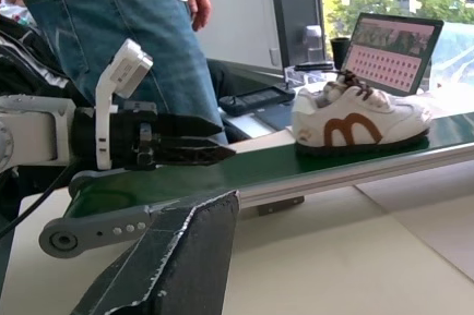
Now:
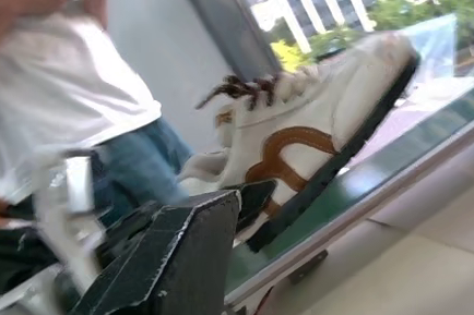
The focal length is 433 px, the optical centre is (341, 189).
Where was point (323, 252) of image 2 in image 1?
[300, 198]
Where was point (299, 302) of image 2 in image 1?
[260, 235]
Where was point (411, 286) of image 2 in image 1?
[373, 263]
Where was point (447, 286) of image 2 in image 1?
[407, 276]
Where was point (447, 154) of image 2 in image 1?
[455, 157]
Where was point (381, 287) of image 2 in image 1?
[344, 252]
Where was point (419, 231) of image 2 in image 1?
[398, 217]
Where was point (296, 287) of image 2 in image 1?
[261, 219]
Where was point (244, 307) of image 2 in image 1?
hidden
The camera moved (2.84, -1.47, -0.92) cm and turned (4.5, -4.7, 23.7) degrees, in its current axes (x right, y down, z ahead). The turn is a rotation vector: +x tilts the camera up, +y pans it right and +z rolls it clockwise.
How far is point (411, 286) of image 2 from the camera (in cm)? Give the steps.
In image 1: (373, 263)
Lens distortion: small
Without the rotation = (373, 263) rotated by (-4.5, 4.7, -23.7) degrees = (444, 272)
Shift in x = 444 - 411 = 33 px
Pixels from centre = 444 - 341 = 103 px
Depth = (focal length × move right - pixels from centre × move ahead) / shift = (433 × 2.84 - 103 × (-0.92)) / 33 = (1229.72 - (-94.76)) / 33 = 1324.48 / 33 = 40.1 cm
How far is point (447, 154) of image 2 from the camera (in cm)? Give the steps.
In image 1: (455, 157)
Lens distortion: small
Without the rotation = (455, 157) rotated by (-4.5, 4.7, -23.7) degrees = (476, 139)
Shift in x = 476 - 447 = 29 px
Pixels from centre = 476 - 341 = 135 px
Depth = (focal length × move right - pixels from centre × move ahead) / shift = (433 × 2.84 - 135 × (-0.92)) / 29 = (1229.72 - (-124.2)) / 29 = 1353.92 / 29 = 46.7 cm
